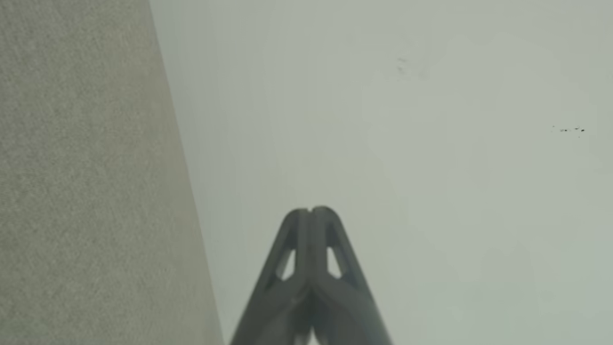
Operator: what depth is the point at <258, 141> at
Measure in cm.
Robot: It's about 63.6cm away.
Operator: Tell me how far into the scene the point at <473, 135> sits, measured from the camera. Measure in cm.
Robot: The point at <473, 135> sits about 62.2cm away.
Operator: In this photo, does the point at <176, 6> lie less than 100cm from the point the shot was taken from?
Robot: Yep
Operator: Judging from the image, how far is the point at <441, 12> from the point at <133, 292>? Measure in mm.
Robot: About 464mm.
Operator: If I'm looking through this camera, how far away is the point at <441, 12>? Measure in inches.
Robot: About 21.1in.
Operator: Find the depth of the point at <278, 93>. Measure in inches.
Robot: 23.5in from the camera.
